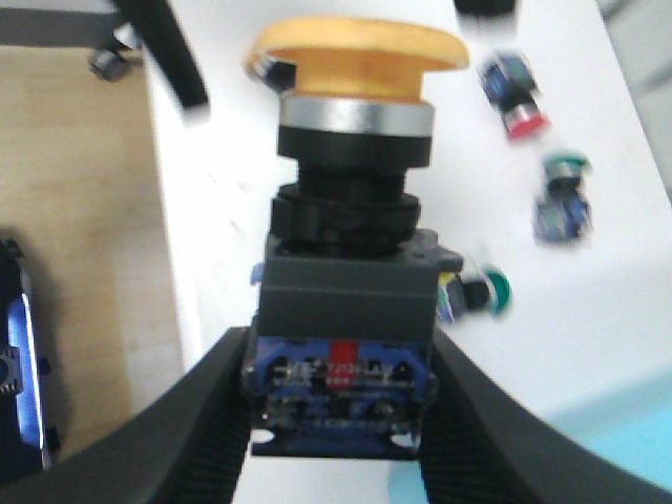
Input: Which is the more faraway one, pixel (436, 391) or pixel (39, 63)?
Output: I think pixel (39, 63).
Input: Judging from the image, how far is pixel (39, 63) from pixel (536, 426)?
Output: Best guess: 126.7 cm.
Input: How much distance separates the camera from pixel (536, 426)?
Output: Looks like 7.6 cm.
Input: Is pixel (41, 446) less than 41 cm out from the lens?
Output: no
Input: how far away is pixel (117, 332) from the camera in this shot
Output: 100.4 cm, roughly.
